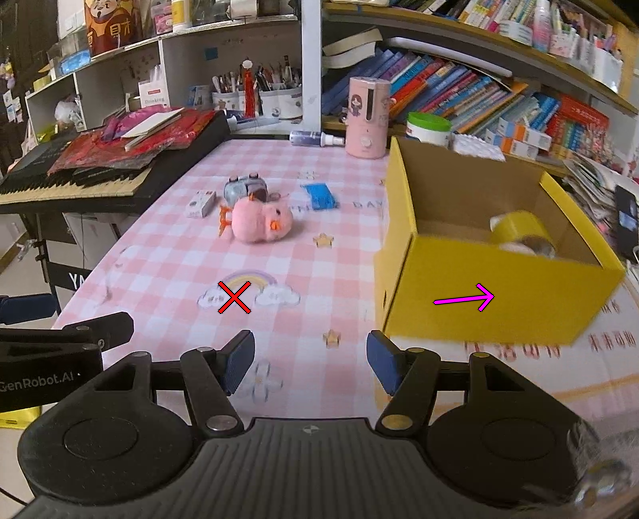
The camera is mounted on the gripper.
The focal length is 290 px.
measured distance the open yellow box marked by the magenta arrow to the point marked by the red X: 24.2 cm
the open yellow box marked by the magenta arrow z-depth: 20.6 cm
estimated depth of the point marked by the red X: 30.0 cm
